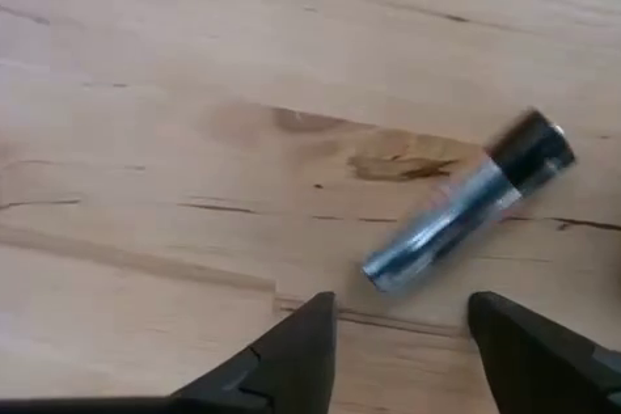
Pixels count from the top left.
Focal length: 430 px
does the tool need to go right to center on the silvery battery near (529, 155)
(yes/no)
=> yes
